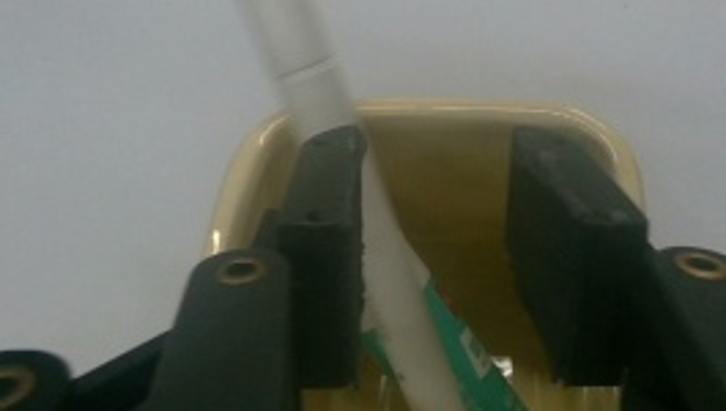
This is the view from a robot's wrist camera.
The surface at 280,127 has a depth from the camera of 11.5 centimeters.
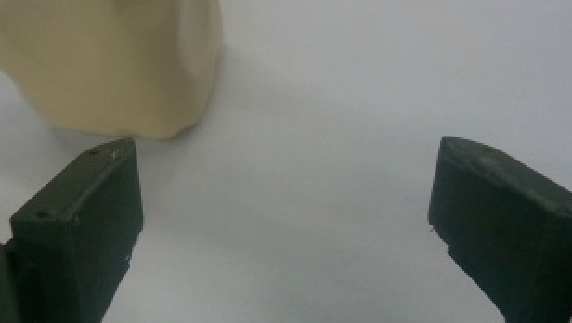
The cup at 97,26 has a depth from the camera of 12.2 centimeters.
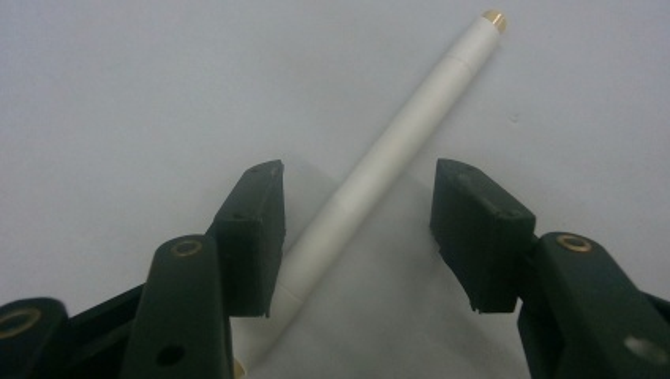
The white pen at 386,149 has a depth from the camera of 10.5 centimeters.
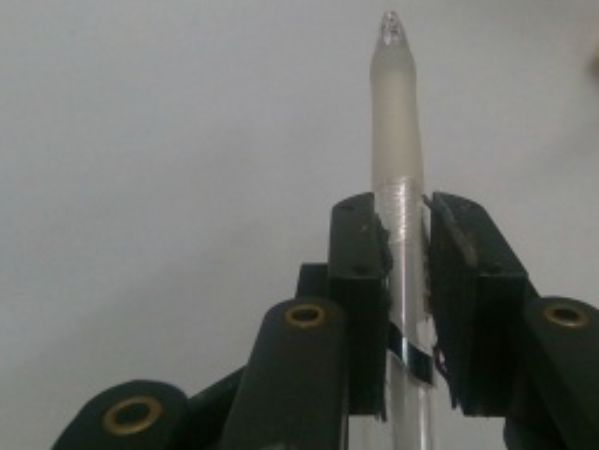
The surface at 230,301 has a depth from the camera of 15.7 centimeters.
